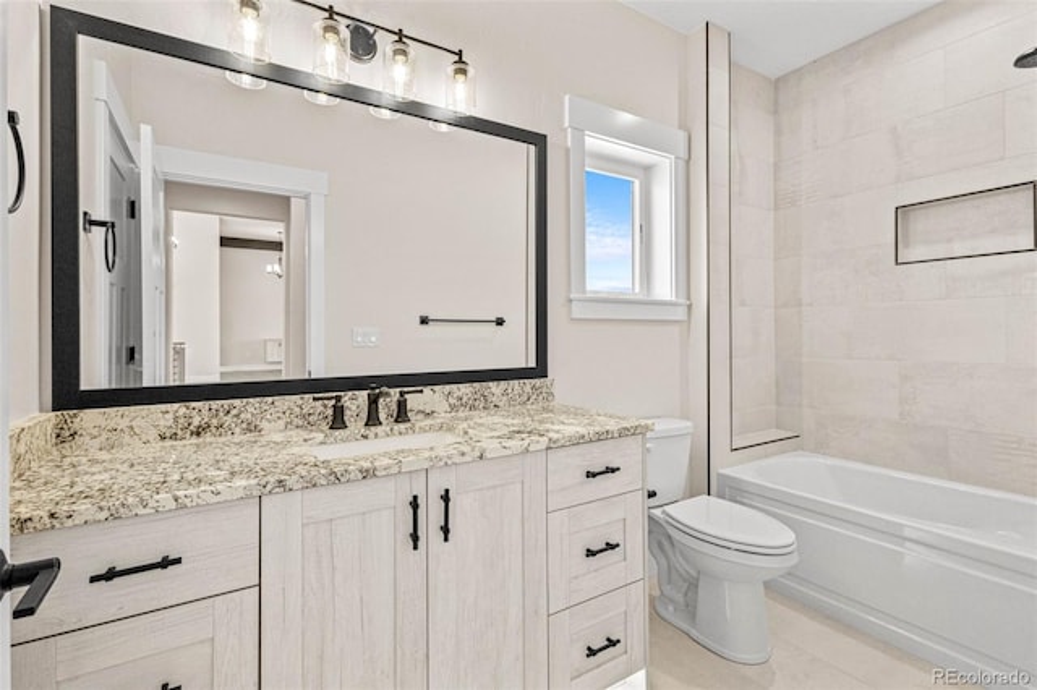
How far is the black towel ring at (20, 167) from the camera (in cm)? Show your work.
Opposite edges: (15, 110), (16, 212)
Physical size ≈ 17.3 cm
Size in the image = √((16 − 15)² + (212 − 110)²) = 102 px
Focal length ≈ 510 px
Depth = focal length × physical size ÷ size in the image = 510 × 17.3 ÷ 102 = 86.5 cm
